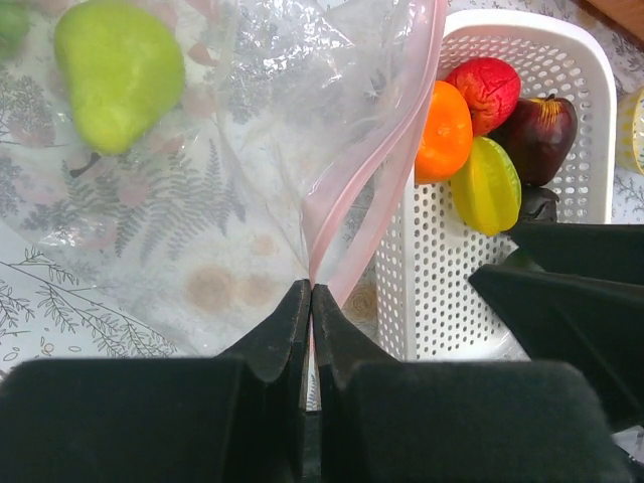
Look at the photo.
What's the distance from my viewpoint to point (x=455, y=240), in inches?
About 16.3 inches.
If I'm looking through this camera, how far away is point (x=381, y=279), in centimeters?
About 35.6 centimeters.
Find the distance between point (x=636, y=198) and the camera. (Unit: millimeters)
About 539 millimeters.
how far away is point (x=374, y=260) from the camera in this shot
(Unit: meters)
About 0.375 meters.
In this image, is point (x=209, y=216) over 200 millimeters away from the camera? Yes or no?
Yes.
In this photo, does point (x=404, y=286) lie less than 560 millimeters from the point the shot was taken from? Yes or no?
Yes.
